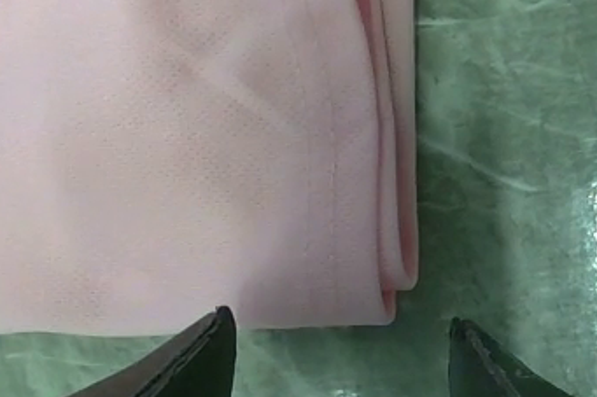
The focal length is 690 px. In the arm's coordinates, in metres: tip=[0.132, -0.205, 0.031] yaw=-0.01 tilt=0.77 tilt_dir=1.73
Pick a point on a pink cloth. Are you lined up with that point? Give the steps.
Pink cloth: at (111, 55)
Spot straight below the gripper: (356, 315)
Error right in the image ~ -0.064 m
Error up in the image ~ 0.063 m
Image right, in the arm's axes = (cos(yaw), sin(yaw)) = (cos(-0.01), sin(-0.01)) = (1.000, -0.010)
Image up, in the arm's axes = (-sin(yaw), cos(yaw)) = (0.010, 1.000)
Move = error right * image right + error up * image up = -0.064 * (1.000, -0.010) + 0.063 * (0.010, 1.000) = (-0.063, 0.064) m
New position = tip + move = (0.132, -0.205) + (-0.063, 0.064) = (0.069, -0.141) m
Length of the move = sqrt((-0.063)**2 + 0.064**2) = 0.090 m
Lined up (within 0.02 m)? 0.090 >= 0.02, so no
